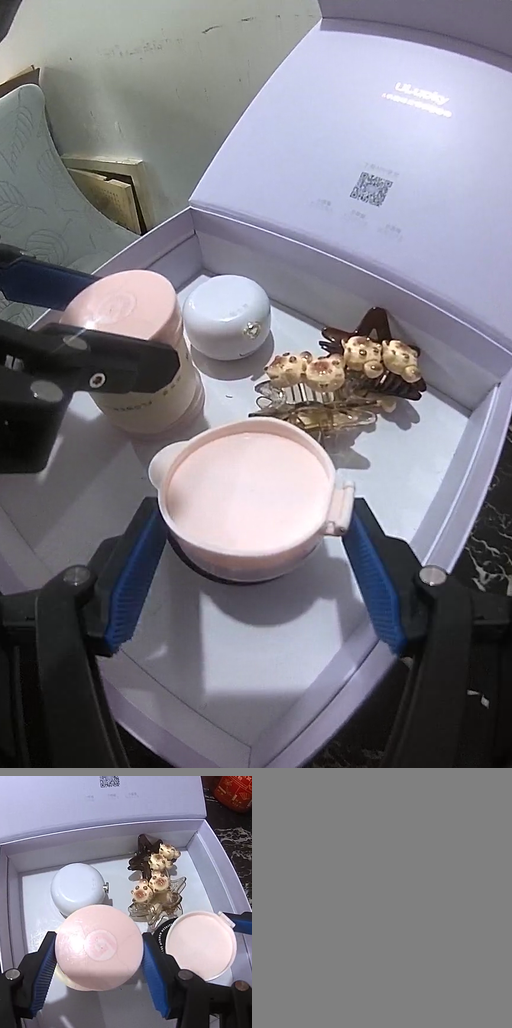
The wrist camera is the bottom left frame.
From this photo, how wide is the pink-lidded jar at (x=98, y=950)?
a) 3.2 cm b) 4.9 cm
b
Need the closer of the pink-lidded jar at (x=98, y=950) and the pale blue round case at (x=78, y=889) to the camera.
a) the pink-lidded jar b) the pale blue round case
a
